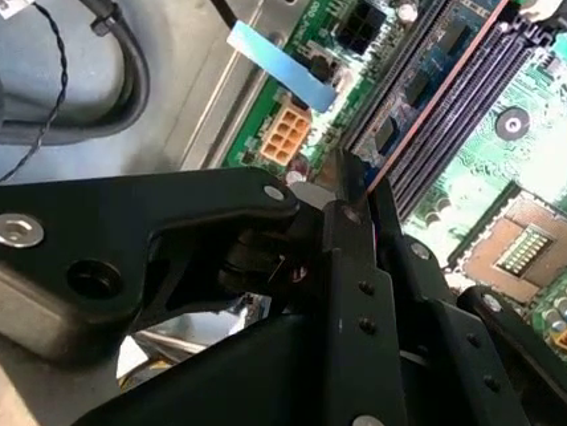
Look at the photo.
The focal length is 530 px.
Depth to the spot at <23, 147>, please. ~20.4 cm.
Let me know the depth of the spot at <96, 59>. ~18.7 cm.
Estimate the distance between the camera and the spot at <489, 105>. ~16.7 cm.
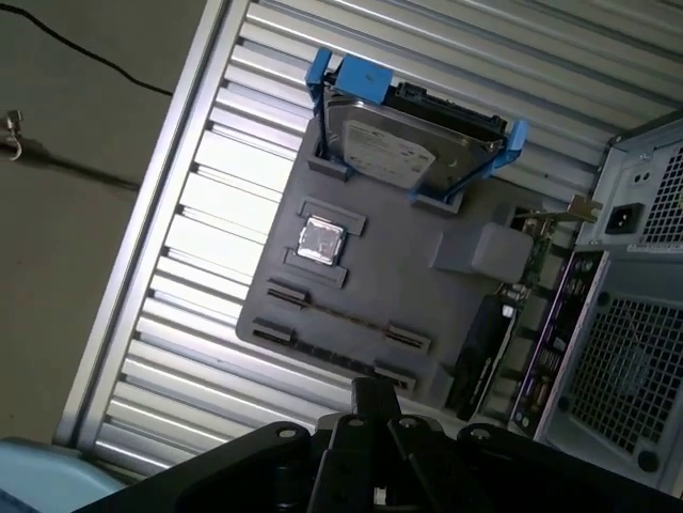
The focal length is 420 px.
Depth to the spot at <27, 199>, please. ~114.6 cm.
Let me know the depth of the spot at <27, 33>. ~116.2 cm.
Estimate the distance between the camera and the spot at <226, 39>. ~37.0 cm.
